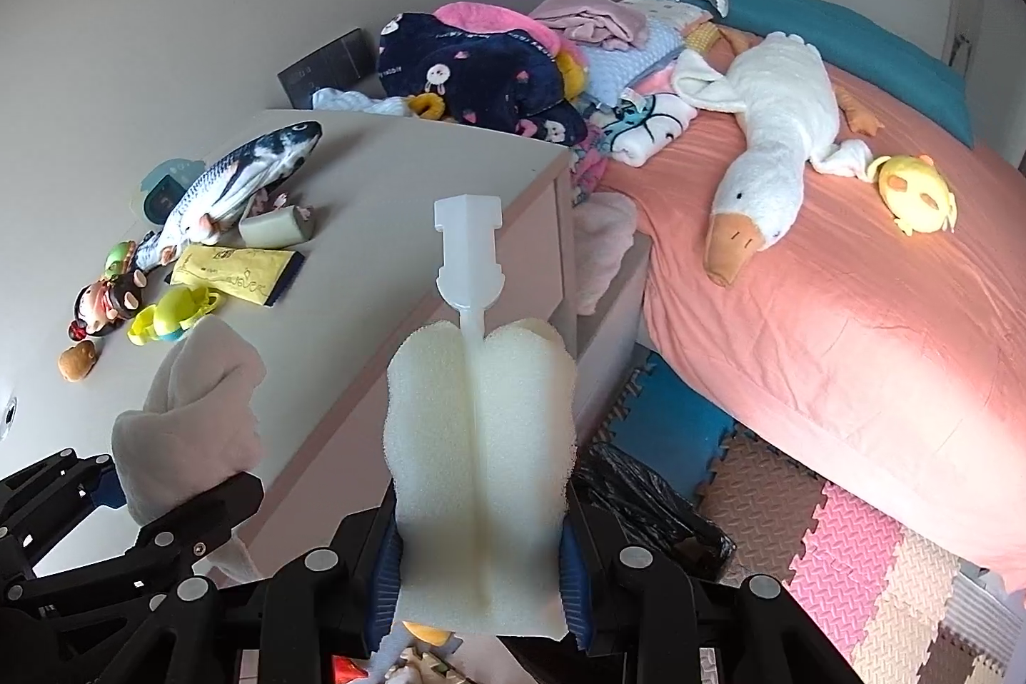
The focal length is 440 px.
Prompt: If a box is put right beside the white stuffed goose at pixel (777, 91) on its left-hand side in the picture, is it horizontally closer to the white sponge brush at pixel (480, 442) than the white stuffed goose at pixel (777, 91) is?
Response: yes

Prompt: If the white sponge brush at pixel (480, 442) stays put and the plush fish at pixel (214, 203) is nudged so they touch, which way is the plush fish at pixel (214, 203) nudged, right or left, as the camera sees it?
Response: right

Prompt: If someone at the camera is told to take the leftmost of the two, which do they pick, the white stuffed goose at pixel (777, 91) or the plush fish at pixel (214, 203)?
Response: the plush fish

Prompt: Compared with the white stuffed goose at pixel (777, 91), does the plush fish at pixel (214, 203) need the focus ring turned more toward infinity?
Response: no

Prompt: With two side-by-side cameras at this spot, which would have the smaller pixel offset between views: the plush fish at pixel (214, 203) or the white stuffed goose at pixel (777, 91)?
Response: the white stuffed goose

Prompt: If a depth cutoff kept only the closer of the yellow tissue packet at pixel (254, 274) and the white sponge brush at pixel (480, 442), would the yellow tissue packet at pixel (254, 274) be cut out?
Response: yes

